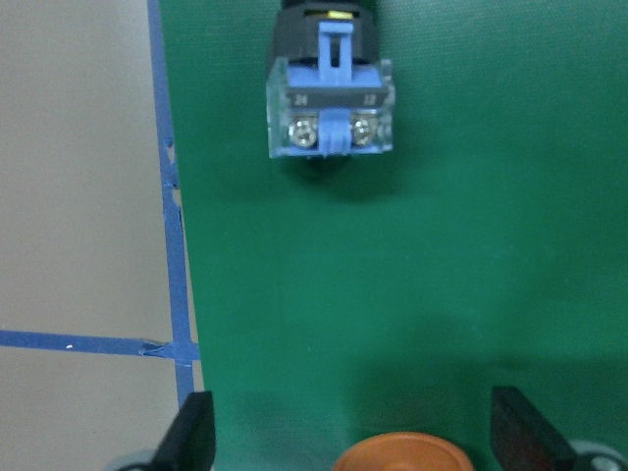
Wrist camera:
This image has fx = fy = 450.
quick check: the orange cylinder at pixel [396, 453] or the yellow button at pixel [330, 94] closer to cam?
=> The yellow button is closest.
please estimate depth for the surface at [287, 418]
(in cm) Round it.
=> 17 centimeters.
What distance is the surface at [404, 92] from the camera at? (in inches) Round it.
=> Depth: 6 inches.
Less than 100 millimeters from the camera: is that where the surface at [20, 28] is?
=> no
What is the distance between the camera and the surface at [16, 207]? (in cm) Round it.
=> About 25 centimeters from the camera.
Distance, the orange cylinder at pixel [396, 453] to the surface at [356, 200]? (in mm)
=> My estimate is 92 millimeters.
